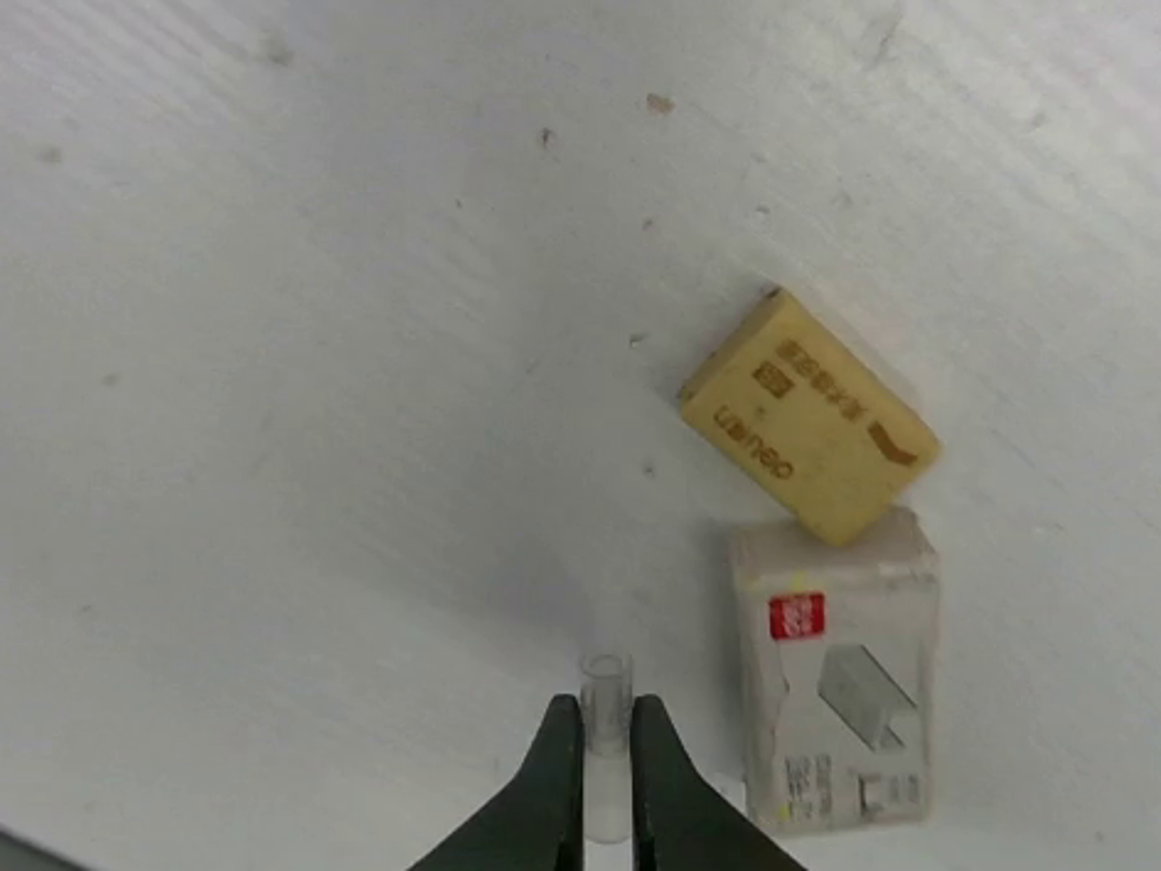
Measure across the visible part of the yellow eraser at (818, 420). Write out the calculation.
Real size ≈ 3.4 cm
Edge pixels: (727, 340), (902, 495)
Size in the image = √((902 − 727)² + (495 − 340)²) = 234 px
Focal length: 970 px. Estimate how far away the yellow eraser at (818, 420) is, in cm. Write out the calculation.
Depth = focal length × real size ÷ size in the image = 970 × 3.4 ÷ 234 = 14.1 cm
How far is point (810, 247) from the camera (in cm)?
13.6
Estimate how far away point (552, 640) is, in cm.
17.0
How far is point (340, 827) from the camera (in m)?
0.193
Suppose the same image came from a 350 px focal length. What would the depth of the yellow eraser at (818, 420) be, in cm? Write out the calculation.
Depth = focal length × real size ÷ size in the image = 350 × 3.4 ÷ 234 = 5.1 cm
